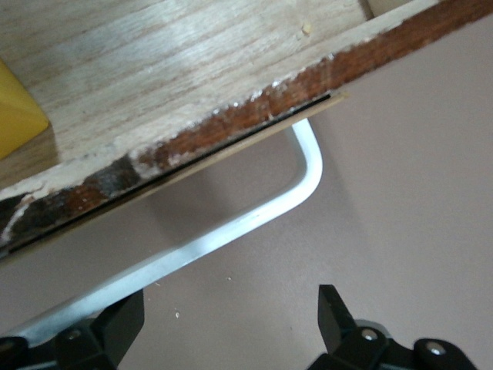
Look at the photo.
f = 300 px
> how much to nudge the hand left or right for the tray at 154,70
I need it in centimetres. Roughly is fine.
About 5 centimeters to the left, I think.
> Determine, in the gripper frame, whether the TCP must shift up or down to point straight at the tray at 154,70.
In gripper coordinates, the vertical direction toward the tray at 154,70 is up.
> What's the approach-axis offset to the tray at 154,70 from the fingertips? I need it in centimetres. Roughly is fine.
3 centimeters ahead.
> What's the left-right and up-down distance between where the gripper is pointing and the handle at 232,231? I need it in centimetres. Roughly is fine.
Shift it 0 centimeters to the right and 5 centimeters up.
